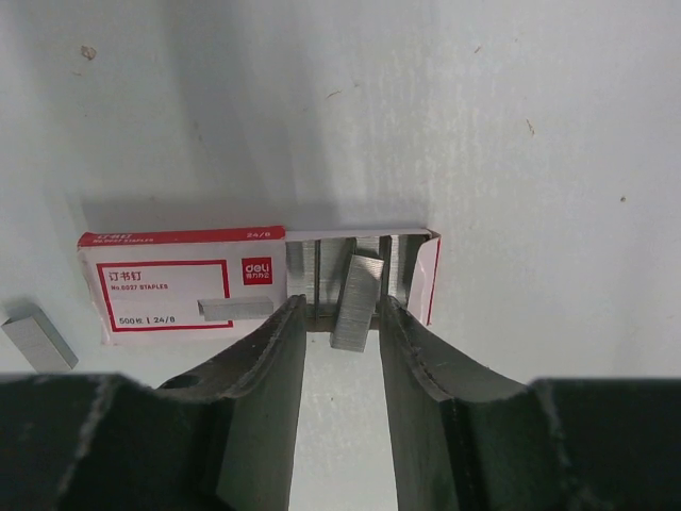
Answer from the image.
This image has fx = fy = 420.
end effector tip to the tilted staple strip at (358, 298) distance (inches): 0.3
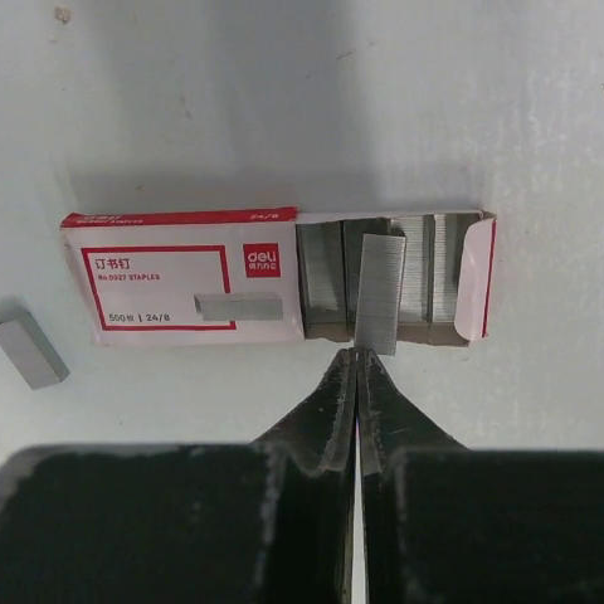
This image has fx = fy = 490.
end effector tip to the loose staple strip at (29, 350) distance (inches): 4.4
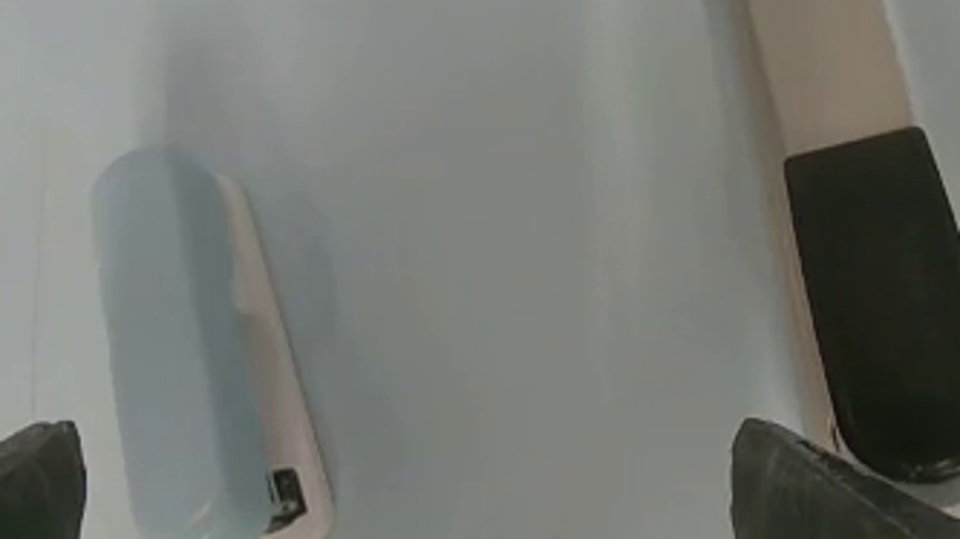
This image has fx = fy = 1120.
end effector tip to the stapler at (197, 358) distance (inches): 5.0
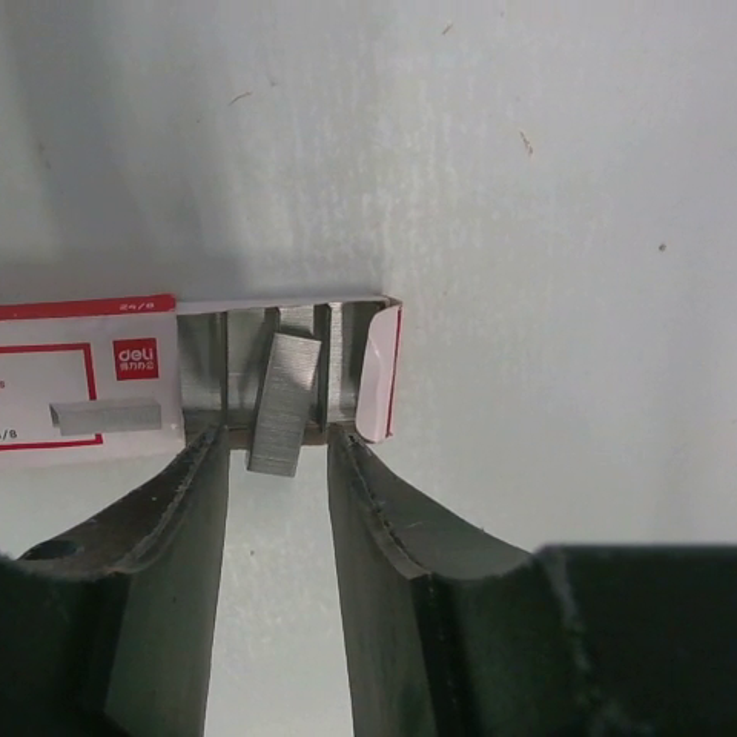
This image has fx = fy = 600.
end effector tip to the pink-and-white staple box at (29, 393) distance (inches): 2.4
